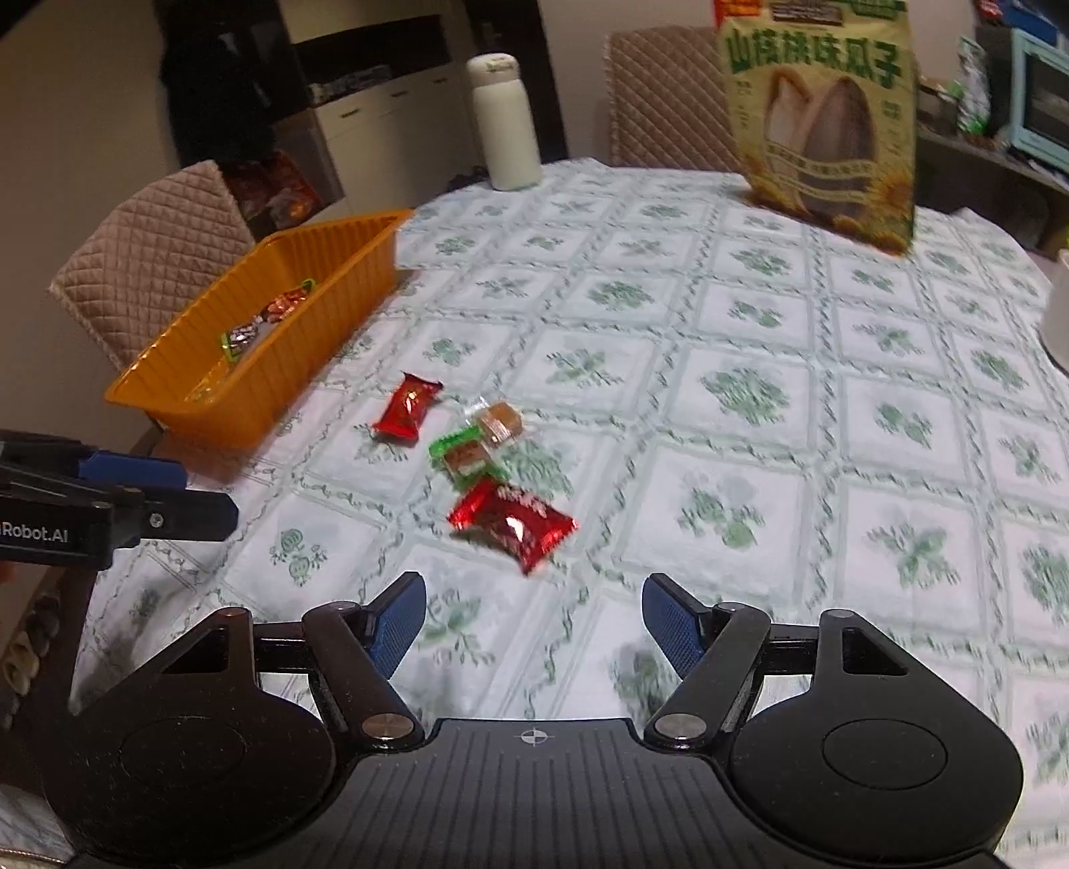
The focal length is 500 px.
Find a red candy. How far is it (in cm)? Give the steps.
Location: (510, 514)
Opposite edges: (499, 542), (531, 494)
Size in pixels = sqrt((531 - 499)**2 + (542 - 494)**2) = 58 px
Physical size ~ 2.7 cm
Distance = focal length * physical size / size in pixels = 500 * 2.7 / 58 = 23.3 cm
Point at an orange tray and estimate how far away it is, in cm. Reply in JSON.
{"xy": [184, 382], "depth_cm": 39.4}
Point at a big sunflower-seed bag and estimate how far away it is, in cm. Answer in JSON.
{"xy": [822, 89], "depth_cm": 28.5}
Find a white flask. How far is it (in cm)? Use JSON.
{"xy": [502, 107], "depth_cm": 49.1}
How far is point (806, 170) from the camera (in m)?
0.361
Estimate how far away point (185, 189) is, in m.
0.702
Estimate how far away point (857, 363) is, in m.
0.266
